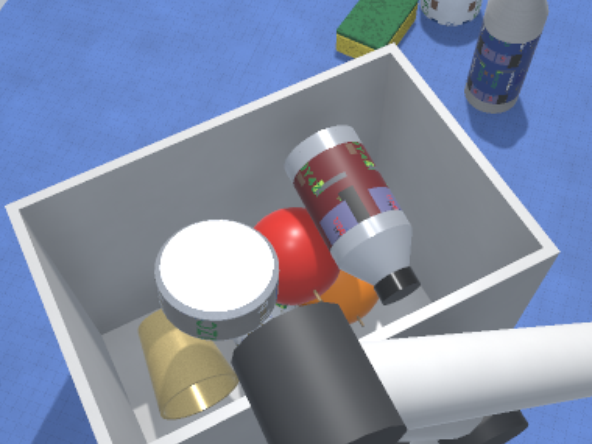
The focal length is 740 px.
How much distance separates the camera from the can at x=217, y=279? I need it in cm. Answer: 49
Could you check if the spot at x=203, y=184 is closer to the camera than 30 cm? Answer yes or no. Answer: no
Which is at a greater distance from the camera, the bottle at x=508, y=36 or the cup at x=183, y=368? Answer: bottle
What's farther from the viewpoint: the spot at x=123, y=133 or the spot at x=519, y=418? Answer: spot at x=123, y=133
